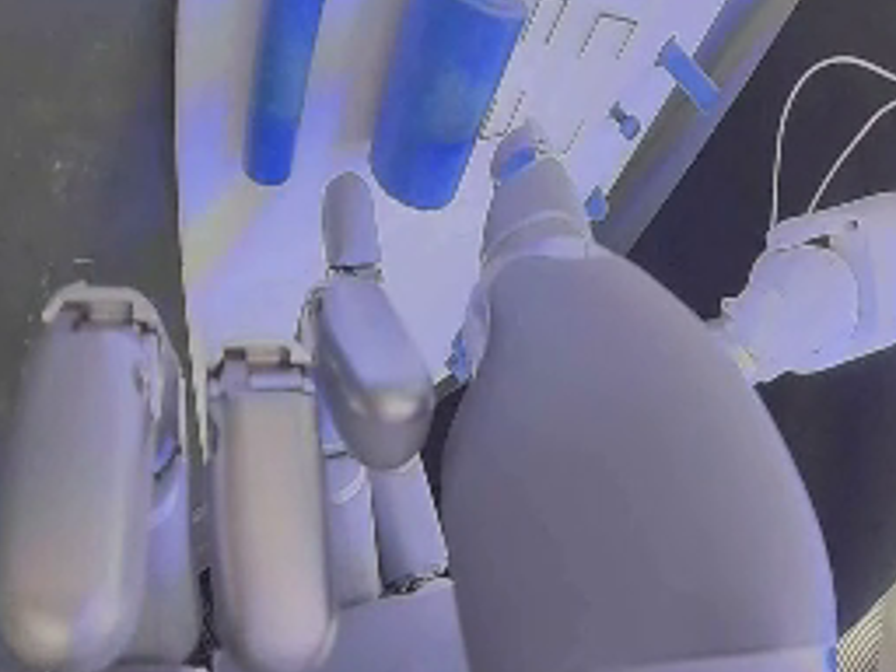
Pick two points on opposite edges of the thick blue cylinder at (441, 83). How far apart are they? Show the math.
Actual size: about 3.1 cm
Opposite edges: (388, 66), (491, 100)
Size in the image = sqrt((491 - 388)^2 + (100 - 66)^2) = 108 px
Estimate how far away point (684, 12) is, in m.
0.267
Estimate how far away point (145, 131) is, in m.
0.100
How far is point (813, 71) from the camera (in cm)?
55.2
